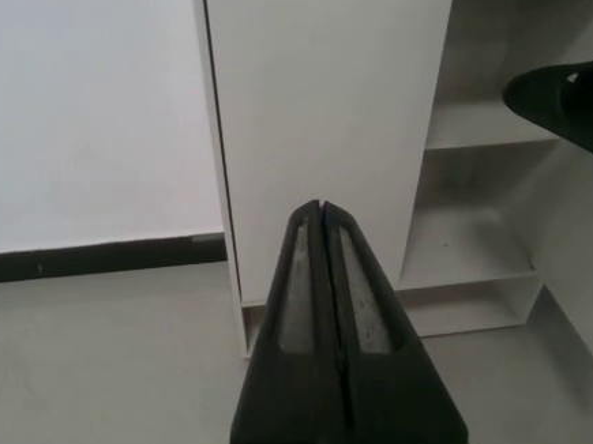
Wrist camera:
| the point at (521, 211) depth estimate | 61 cm. |
| est. distance the point at (575, 288) to the point at (415, 279) | 18 cm. |
| dist the point at (490, 164) to the point at (86, 60) | 58 cm. |
| distance the point at (112, 341) to the point at (44, 395) | 11 cm. |
| measured depth of the point at (490, 164) | 67 cm. |
| nearer the camera, the point at (575, 288) or the point at (112, 341) | The point at (575, 288). |
